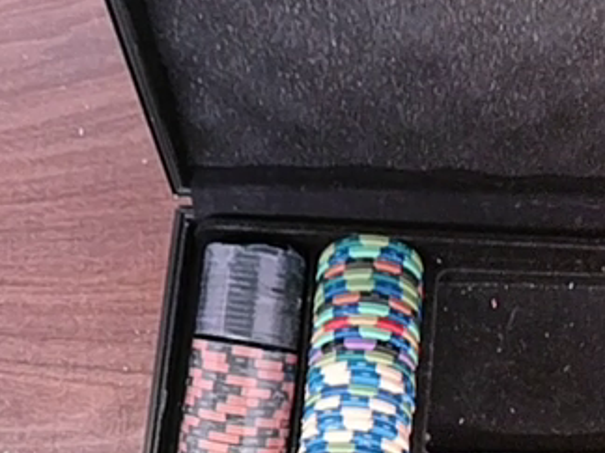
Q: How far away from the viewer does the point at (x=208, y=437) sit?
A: 0.207 metres
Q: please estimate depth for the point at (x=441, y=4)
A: 0.171 metres
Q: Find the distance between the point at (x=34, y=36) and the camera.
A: 0.304 metres
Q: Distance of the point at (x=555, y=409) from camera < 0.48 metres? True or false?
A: true
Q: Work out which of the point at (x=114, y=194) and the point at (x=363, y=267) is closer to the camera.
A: the point at (x=363, y=267)
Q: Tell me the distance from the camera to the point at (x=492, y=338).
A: 0.243 metres
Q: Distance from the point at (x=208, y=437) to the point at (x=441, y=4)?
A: 0.156 metres
